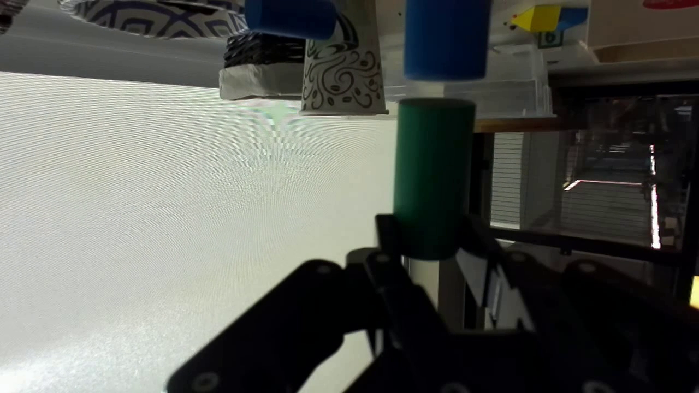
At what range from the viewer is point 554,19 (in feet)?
1.431

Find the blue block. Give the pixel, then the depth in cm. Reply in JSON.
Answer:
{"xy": [446, 41], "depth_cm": 13.3}

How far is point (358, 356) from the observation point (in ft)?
3.551

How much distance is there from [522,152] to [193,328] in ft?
3.782

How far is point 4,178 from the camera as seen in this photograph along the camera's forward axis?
50.2cm

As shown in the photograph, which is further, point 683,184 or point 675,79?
point 683,184

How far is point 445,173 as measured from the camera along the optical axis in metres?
0.143

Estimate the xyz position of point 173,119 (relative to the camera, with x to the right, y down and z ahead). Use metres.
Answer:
(-0.291, -0.127, 0.652)

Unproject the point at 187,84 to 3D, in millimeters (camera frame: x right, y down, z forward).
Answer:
(-271, -187, 659)

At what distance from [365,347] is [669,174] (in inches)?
40.41

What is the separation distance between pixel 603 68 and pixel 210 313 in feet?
3.498

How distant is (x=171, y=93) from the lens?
2.108 feet

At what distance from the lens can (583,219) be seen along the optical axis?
131.2cm

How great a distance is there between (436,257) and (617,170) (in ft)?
4.491

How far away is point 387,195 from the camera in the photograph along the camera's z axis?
45.02 inches

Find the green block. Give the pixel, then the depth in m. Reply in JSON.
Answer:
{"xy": [434, 170], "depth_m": 0.143}

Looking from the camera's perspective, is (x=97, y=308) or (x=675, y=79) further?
(x=675, y=79)

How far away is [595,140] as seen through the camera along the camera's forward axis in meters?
1.275

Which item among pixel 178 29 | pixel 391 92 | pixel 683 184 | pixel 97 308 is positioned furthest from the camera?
pixel 683 184
